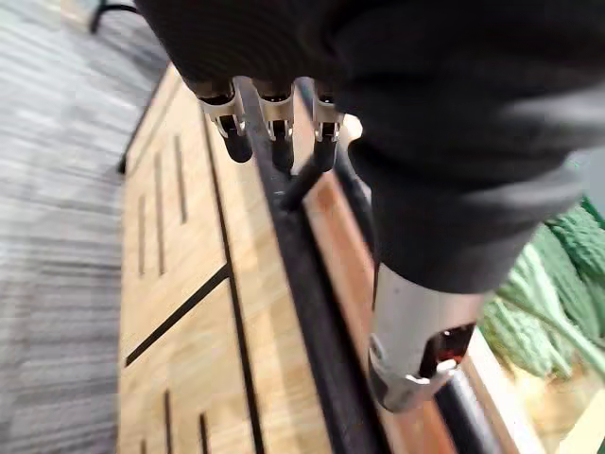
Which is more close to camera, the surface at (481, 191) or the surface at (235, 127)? surface at (481, 191)
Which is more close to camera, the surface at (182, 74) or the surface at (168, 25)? surface at (168, 25)
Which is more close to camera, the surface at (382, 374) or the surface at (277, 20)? surface at (277, 20)
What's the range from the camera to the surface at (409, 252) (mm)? 64
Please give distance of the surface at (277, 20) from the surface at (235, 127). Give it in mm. 93
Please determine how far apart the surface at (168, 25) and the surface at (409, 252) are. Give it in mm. 80
